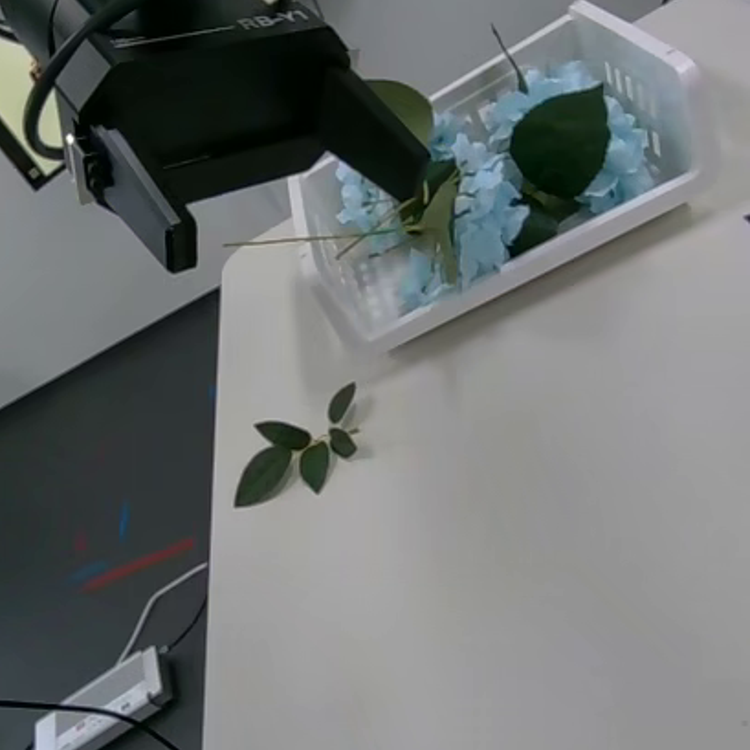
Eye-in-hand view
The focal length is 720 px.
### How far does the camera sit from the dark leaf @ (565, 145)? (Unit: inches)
24.0in

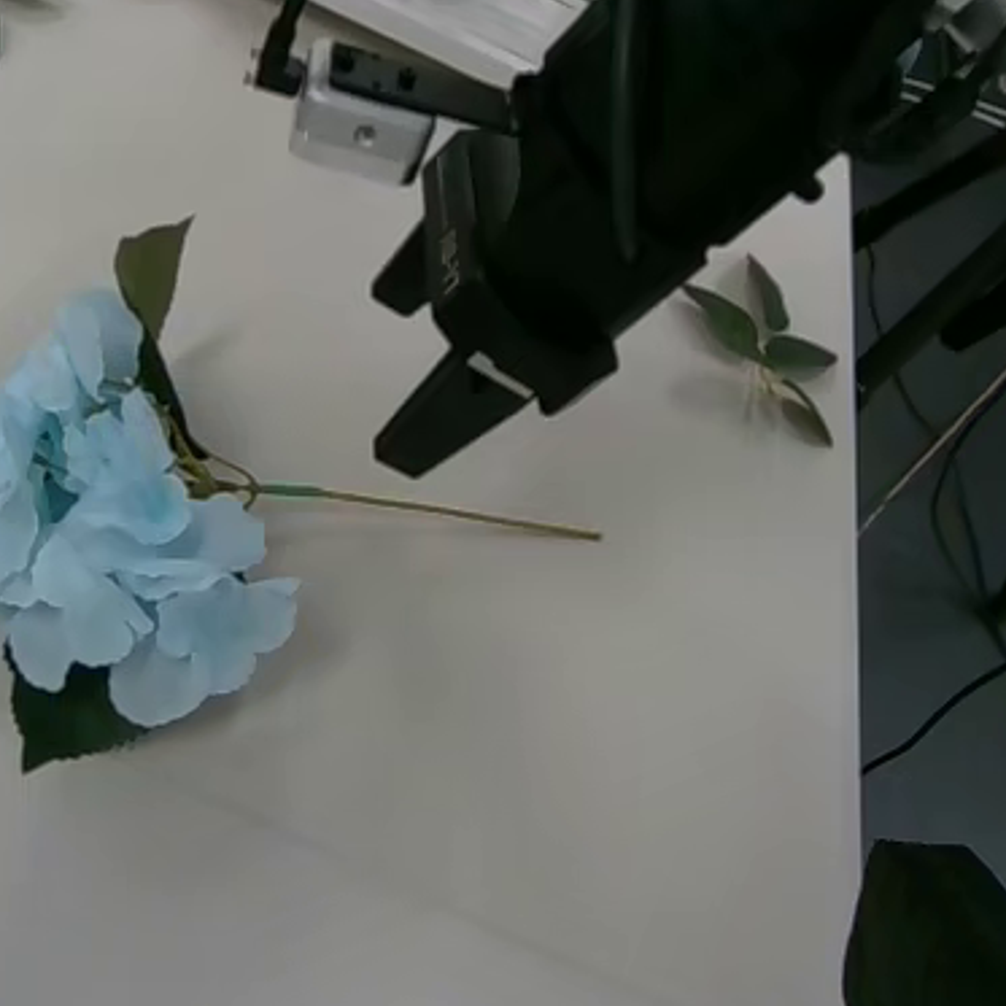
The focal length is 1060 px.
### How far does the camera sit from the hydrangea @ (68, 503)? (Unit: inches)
15.3in

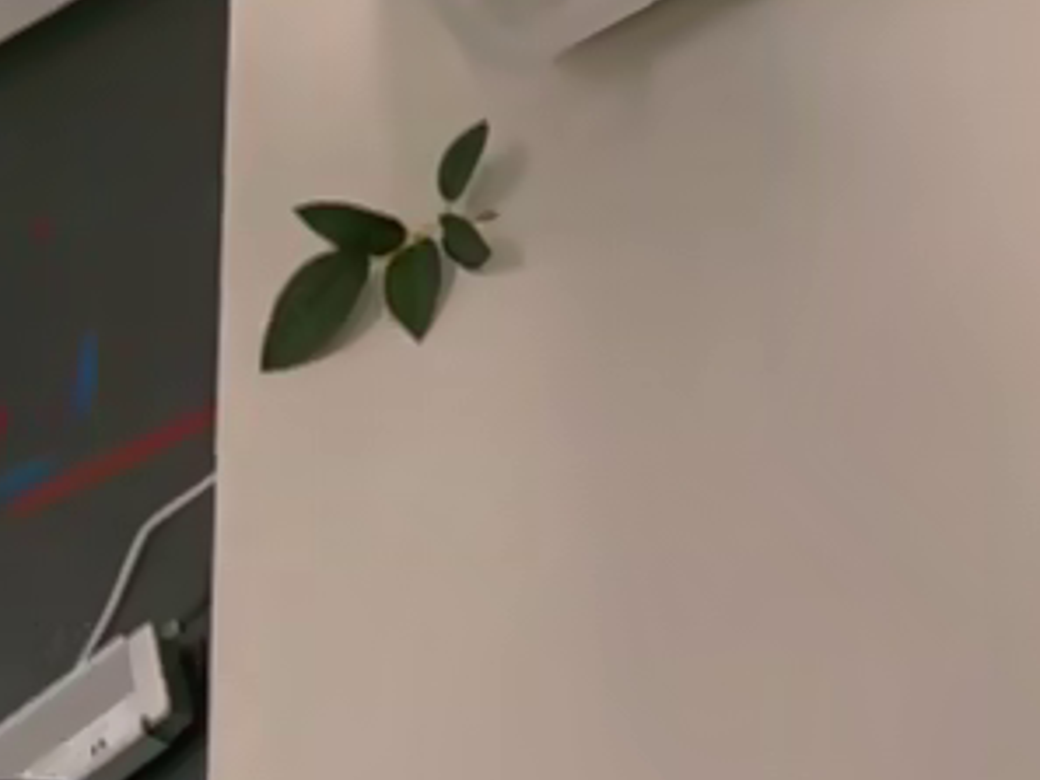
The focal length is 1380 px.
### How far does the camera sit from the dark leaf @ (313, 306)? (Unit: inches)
26.9in

